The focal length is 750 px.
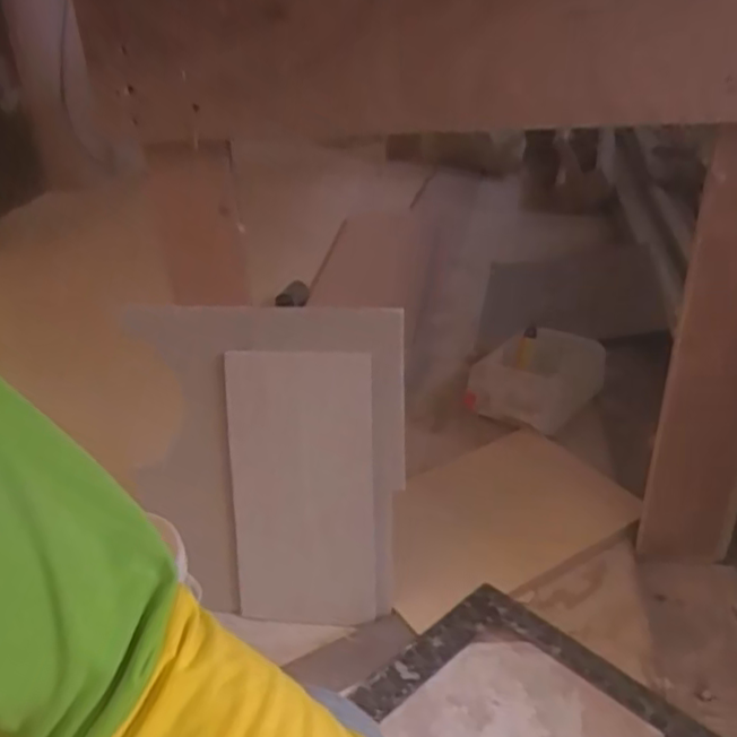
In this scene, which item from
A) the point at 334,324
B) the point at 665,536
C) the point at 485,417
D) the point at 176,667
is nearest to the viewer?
the point at 176,667

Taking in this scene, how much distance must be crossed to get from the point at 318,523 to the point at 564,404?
0.58 m

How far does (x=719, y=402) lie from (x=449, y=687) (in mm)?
505

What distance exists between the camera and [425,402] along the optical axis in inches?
56.22

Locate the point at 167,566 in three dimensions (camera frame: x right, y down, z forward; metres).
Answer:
(-0.088, 0.087, 0.328)

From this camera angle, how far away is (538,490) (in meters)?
1.12

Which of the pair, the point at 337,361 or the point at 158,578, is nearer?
the point at 158,578

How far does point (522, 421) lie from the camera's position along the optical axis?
4.514ft

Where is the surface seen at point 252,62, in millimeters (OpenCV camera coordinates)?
(-114, -300, 737)

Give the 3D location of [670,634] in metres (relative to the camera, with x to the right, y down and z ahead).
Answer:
(0.382, 0.337, 0.948)

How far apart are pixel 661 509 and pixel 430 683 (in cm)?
45.6

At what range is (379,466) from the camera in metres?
0.96

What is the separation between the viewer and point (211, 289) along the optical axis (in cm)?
92.9

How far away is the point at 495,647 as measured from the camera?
935mm

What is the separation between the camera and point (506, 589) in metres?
1.01

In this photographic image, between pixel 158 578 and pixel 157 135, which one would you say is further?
pixel 157 135

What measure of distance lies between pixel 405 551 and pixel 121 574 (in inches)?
30.88

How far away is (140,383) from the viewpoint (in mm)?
1008

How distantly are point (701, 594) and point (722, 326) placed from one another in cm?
36.1

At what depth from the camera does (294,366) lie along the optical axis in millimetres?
938

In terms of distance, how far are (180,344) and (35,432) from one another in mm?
683

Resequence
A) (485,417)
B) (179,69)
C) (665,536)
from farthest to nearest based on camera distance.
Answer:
1. (485,417)
2. (665,536)
3. (179,69)

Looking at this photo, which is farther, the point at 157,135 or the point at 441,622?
the point at 441,622
